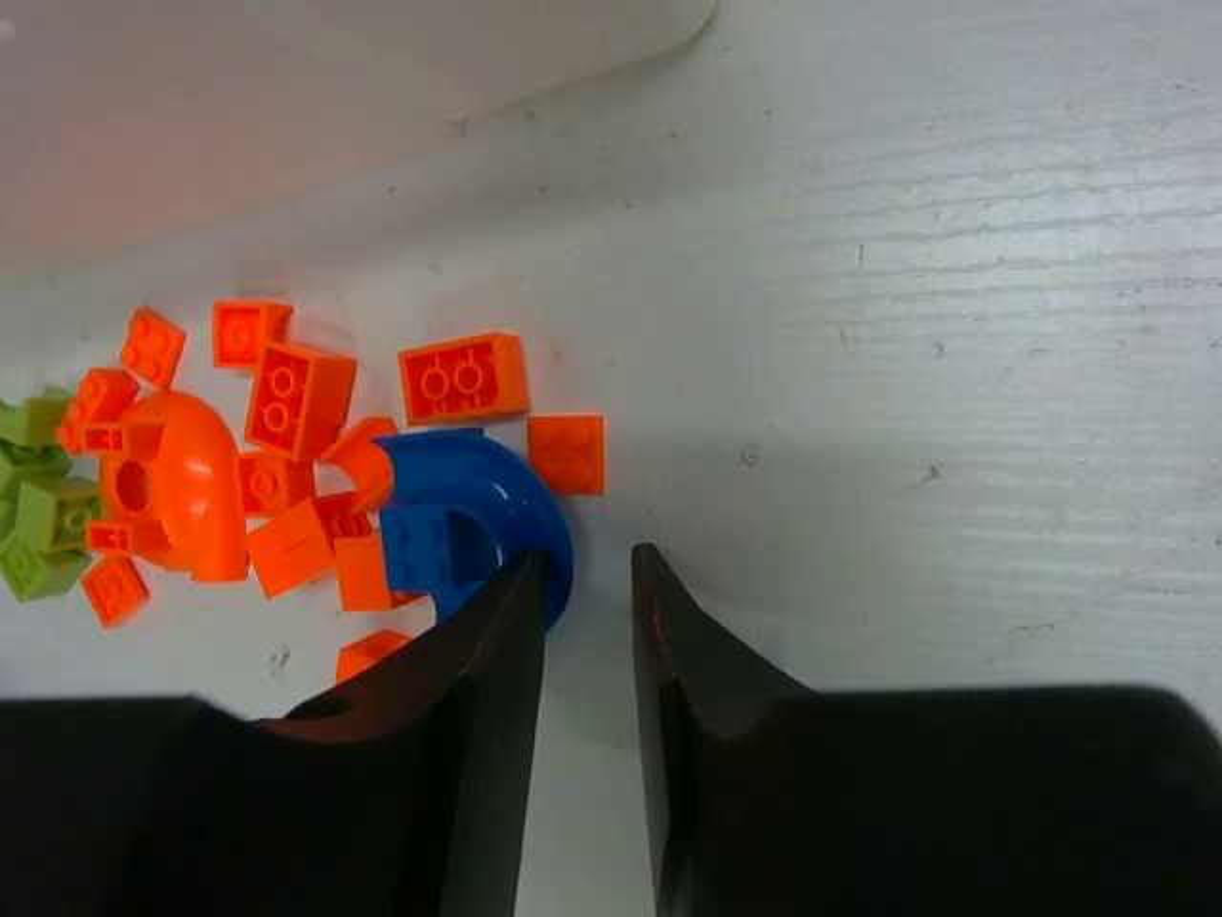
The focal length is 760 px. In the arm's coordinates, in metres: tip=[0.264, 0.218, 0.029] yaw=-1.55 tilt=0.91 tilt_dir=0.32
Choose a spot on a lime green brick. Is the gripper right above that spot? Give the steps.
Lime green brick: at (58, 511)
Where the gripper would land: (601, 556)
Gap right in the picture: about -0.147 m
Gap up in the picture: about 0.007 m
Picture right, in the arm's axes = (cos(yaw), sin(yaw)) = (cos(-1.55), sin(-1.55)) = (0.021, -1.000)
Picture up, in the arm's axes = (-sin(yaw), cos(yaw)) = (1.000, 0.021)
Move = gap right * picture right + gap up * picture up = -0.147 * (0.021, -1.000) + 0.007 * (1.000, 0.021) = (0.004, 0.147) m
New position = tip + move = (0.264, 0.218) + (0.004, 0.147) = (0.268, 0.365) m
Length of the move = sqrt(0.004^2 + 0.147^2) = 0.147 m
Lined up (within 0.02 m)? 0.147 >= 0.02, so no
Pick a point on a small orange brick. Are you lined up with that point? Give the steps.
Small orange brick: at (566, 447)
Where the gripper would land: (601, 556)
Gap right in the picture: about -0.007 m
Gap up in the picture: about 0.022 m
Picture right, in the arm's axes = (cos(yaw), sin(yaw)) = (cos(-1.55), sin(-1.55)) = (0.021, -1.000)
Picture up, in the arm's axes = (-sin(yaw), cos(yaw)) = (1.000, 0.021)
Move = gap right * picture right + gap up * picture up = -0.007 * (0.021, -1.000) + 0.022 * (1.000, 0.021) = (0.022, 0.007) m
New position = tip + move = (0.264, 0.218) + (0.022, 0.007) = (0.286, 0.225) m
Length of the move = sqrt(0.022^2 + 0.007^2) = 0.023 m
Lined up (within 0.02 m)? 0.023 >= 0.02, so no
